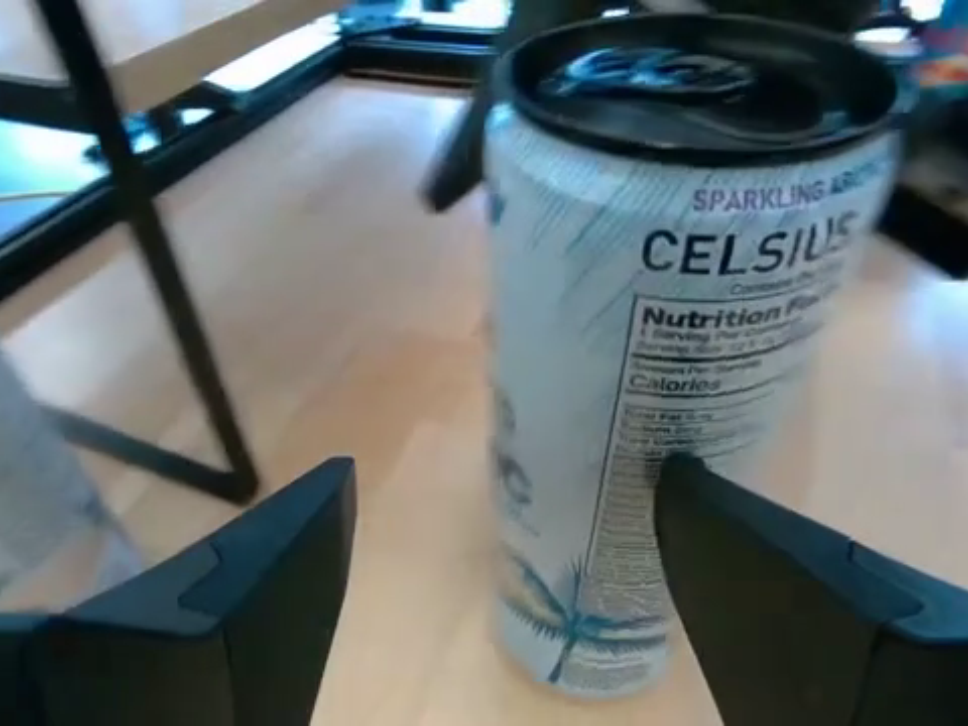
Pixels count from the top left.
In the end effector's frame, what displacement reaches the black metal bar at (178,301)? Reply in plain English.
Travel 3.1 in left, 0.6 in up and 2.7 in forward.

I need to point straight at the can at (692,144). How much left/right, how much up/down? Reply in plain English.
Slide 0.8 in right and 2.1 in up.

